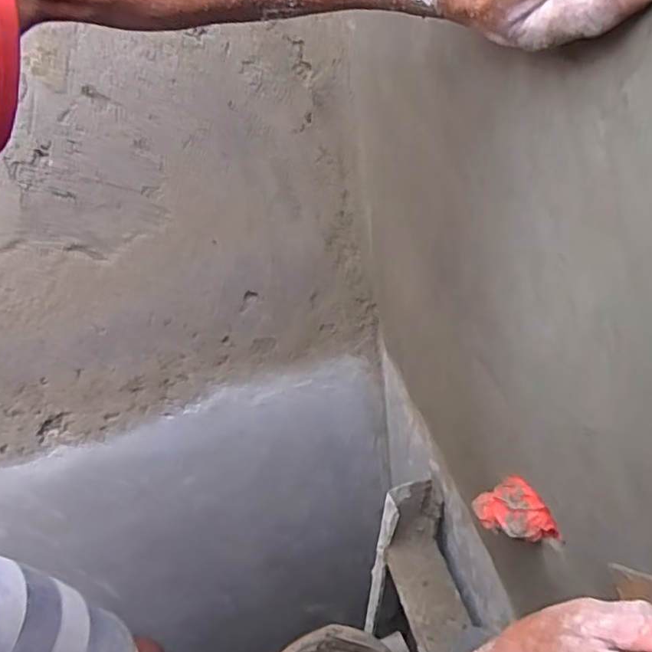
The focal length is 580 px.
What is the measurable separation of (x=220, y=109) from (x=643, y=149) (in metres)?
0.48

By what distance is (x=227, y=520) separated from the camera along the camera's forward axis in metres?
1.17

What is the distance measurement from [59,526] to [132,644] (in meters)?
0.41

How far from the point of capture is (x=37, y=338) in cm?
74.4

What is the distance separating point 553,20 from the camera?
23.3 centimetres

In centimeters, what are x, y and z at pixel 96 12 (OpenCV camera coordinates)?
(-13.2, -18.1, 33.4)

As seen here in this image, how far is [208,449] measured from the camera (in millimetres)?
1000

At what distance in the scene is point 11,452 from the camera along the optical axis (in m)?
0.86

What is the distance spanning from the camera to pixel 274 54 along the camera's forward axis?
0.60m

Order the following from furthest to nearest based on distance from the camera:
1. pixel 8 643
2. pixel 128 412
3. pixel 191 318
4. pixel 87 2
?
pixel 128 412 → pixel 191 318 → pixel 8 643 → pixel 87 2

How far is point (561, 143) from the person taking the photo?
0.30 meters

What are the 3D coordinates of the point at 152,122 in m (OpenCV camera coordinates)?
(-0.181, -0.212, 0.606)

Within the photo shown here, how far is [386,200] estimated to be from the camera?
2.352ft

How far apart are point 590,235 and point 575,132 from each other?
52 mm

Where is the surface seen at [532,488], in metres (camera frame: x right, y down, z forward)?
(0.173, 0.136, 0.485)

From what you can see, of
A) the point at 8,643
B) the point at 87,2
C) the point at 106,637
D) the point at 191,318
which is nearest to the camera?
the point at 87,2

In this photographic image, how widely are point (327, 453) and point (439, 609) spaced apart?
0.38 meters

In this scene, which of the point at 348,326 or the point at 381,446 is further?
the point at 381,446

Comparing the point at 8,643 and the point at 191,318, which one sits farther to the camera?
the point at 191,318

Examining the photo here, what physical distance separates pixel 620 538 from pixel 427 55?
1.183 feet

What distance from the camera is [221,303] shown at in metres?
0.80

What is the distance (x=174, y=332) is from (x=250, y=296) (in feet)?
0.39

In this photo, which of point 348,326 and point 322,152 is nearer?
point 322,152
